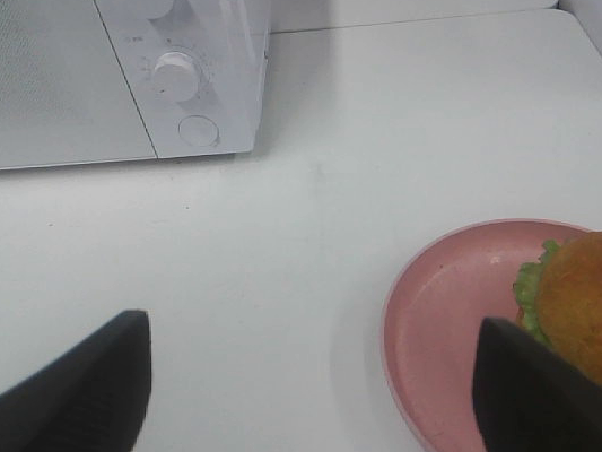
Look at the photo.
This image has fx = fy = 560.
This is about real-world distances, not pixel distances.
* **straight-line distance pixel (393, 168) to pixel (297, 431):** 9.8 inches
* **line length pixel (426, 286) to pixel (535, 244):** 3.5 inches
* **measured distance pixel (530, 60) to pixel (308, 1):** 11.5 inches
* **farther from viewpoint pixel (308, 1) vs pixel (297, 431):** pixel (308, 1)
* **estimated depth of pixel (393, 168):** 20.2 inches
